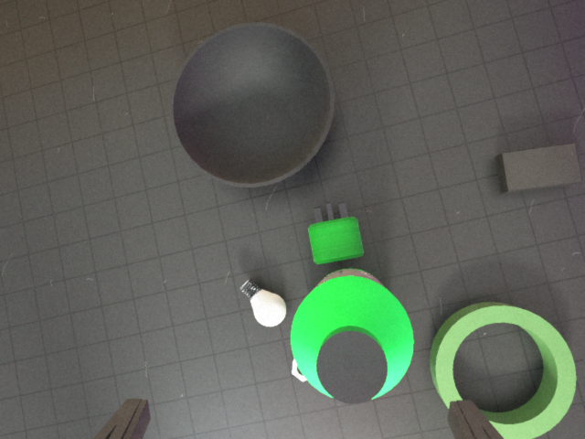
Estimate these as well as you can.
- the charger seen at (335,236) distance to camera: 34cm
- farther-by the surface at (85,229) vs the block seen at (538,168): 7cm
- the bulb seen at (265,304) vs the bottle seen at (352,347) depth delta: 17cm
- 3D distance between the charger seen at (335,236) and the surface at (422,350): 12cm
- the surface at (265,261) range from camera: 38cm
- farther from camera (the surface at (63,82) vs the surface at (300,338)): the surface at (63,82)
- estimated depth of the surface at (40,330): 40cm
